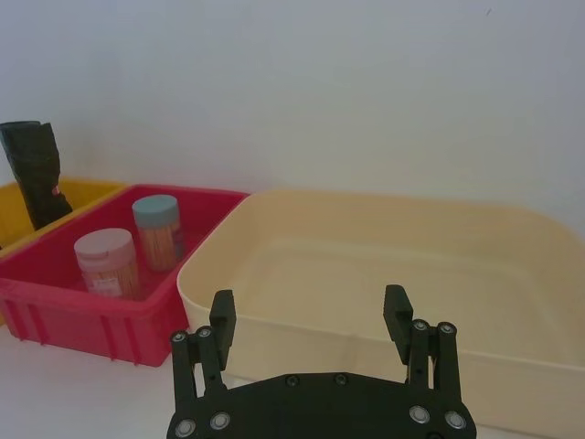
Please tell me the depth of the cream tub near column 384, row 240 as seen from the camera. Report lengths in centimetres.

I'd say 46.2 cm.

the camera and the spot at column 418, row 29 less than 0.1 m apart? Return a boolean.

false

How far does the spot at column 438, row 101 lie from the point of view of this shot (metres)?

I'd estimate 0.396 m.

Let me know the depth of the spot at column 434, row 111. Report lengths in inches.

It's 15.8 in away.

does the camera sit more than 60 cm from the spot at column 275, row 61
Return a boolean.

false

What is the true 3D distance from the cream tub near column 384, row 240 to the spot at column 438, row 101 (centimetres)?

That's roughly 17.6 cm.

